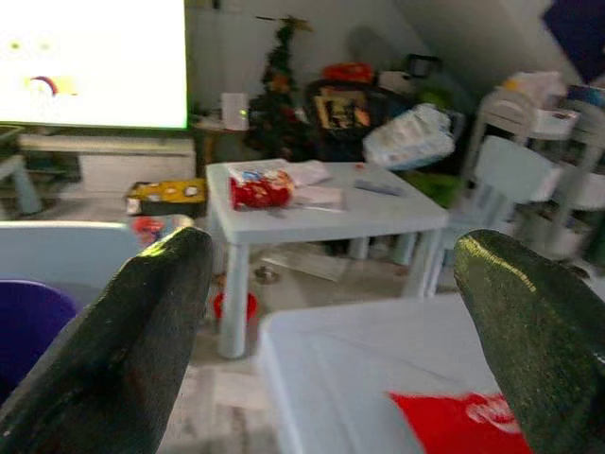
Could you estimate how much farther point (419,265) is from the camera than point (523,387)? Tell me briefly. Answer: About 127.8cm.
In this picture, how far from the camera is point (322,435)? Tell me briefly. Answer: 23.7cm or so.
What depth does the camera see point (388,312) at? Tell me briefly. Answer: Point (388,312) sits about 34.7cm away.
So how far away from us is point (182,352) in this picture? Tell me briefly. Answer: Approximately 8.2cm.
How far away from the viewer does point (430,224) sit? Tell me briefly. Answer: Somewhere near 123.2cm.
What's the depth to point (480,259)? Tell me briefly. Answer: About 8.8cm from the camera.
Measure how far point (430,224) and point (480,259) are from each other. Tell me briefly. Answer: It's about 120.3cm.
